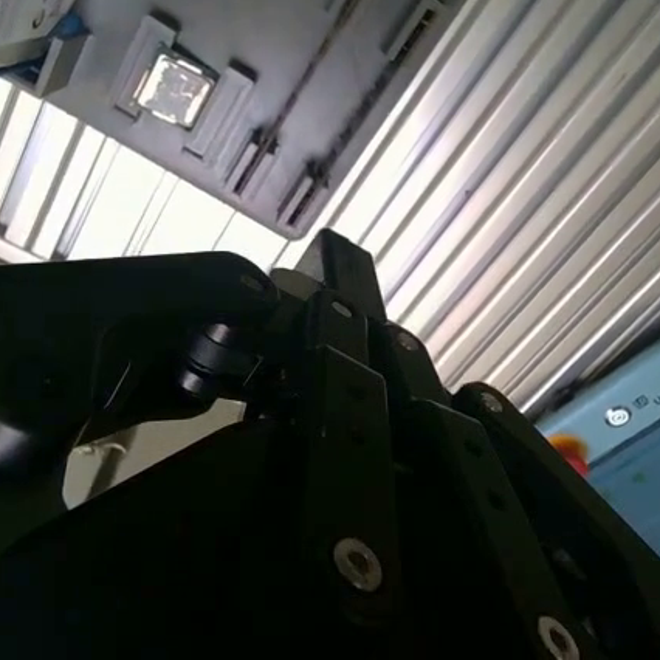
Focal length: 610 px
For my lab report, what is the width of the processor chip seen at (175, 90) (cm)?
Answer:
Around 3.4 centimetres across.
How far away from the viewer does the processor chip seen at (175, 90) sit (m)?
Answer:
Looks like 0.332 metres.
